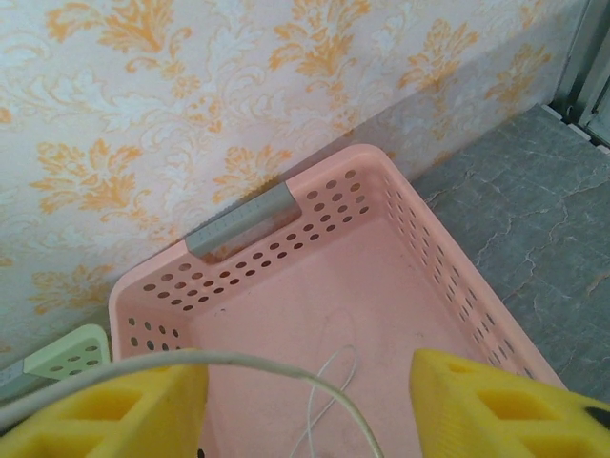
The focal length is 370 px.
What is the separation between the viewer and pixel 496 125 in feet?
1.047

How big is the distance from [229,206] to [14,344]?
18.3 cm

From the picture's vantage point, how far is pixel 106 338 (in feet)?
0.777

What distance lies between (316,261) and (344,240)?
0.028 meters

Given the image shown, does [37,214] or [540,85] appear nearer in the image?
[37,214]

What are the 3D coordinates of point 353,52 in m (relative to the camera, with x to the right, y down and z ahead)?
(0.025, -0.098, 0.209)

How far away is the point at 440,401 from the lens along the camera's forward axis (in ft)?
0.240

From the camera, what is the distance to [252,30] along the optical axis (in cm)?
17.5

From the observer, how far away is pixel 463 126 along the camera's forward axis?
1.017ft

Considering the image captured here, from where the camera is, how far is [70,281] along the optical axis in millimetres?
241

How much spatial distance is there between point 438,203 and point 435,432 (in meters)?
0.248

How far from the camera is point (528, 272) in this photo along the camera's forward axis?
26.0 centimetres

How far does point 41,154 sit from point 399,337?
0.778 ft

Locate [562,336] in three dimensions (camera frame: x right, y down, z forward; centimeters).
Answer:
(16.3, 7.1, 23.7)

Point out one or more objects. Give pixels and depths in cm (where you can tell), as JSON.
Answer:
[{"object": "whitish cable", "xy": [238, 358]}, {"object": "pink basket", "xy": [419, 239], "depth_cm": 23.9}]

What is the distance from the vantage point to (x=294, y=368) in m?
0.267

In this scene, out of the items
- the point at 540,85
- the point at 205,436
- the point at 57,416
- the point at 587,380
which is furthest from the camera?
the point at 540,85

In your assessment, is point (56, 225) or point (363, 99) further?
point (363, 99)
